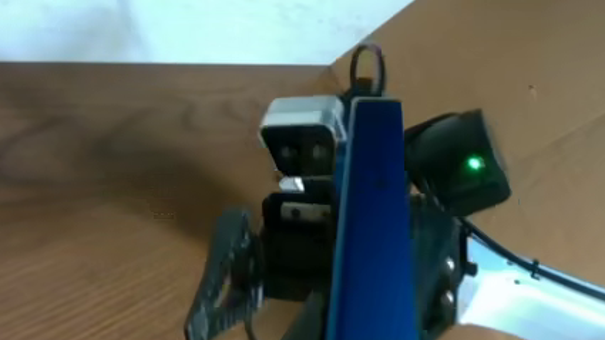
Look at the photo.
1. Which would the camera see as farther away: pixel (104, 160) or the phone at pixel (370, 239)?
pixel (104, 160)
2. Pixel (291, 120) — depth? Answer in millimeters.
242mm
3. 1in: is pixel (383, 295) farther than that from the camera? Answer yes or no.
yes
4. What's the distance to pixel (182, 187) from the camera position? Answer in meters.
0.569m
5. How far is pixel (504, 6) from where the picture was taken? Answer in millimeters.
871mm
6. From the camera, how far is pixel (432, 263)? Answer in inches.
9.5in
